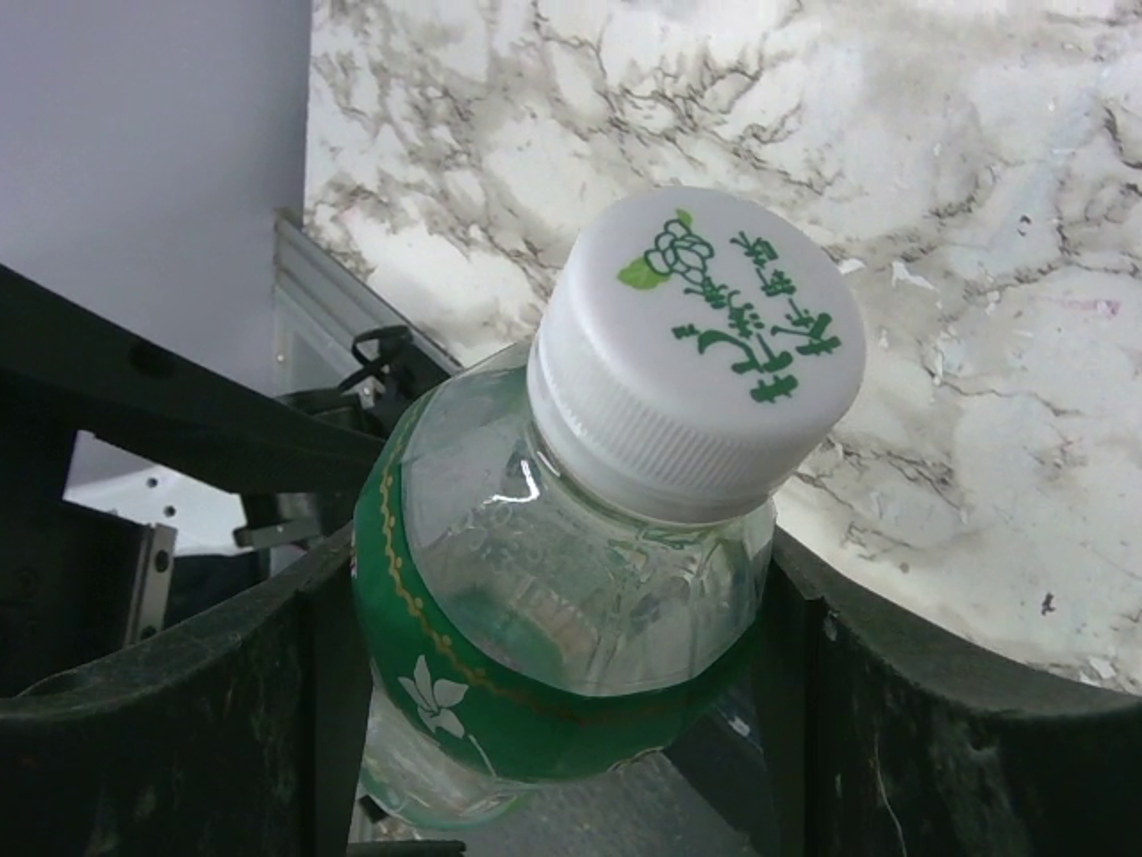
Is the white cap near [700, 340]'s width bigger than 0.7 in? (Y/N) Y
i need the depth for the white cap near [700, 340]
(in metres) 0.080
